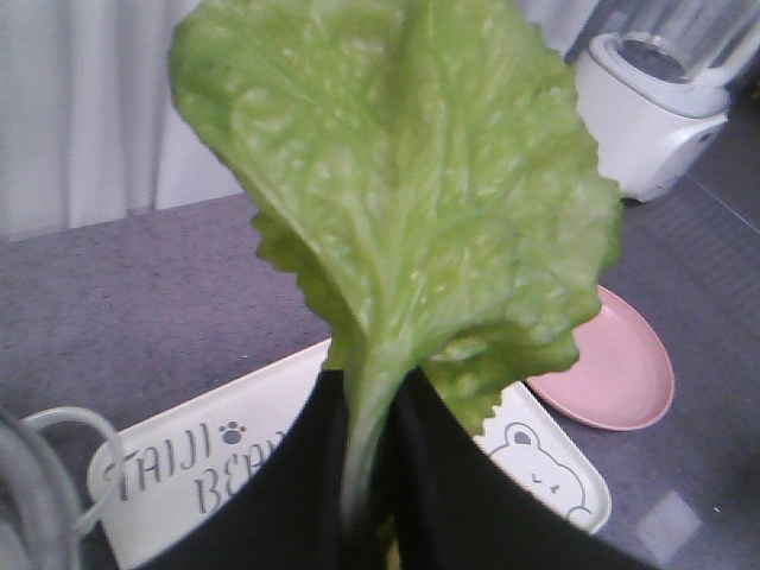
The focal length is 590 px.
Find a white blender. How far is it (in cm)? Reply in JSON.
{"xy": [653, 80], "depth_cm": 77.5}
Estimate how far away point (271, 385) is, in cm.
52.2
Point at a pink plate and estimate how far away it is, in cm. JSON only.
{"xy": [619, 386], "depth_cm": 63.4}
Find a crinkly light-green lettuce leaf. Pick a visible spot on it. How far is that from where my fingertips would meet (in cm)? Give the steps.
Where the fingertips would meet: at (367, 406), depth ≈ 12.0 cm
Crinkly light-green lettuce leaf: at (407, 145), depth ≈ 10.8 cm
Forward = object depth - fingertip depth = 10.8 - 12.0 = -1.2 cm
Right of the fingertips ≈ 0.7 cm
Down from the fingertips ≈ -5.1 cm
Straight-line distance = √(forward² + right² + down²) = √((-1.2)² + 0.7² + (-5.1)²) = 5.3 cm
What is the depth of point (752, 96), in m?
1.293
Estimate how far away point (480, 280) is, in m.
0.105
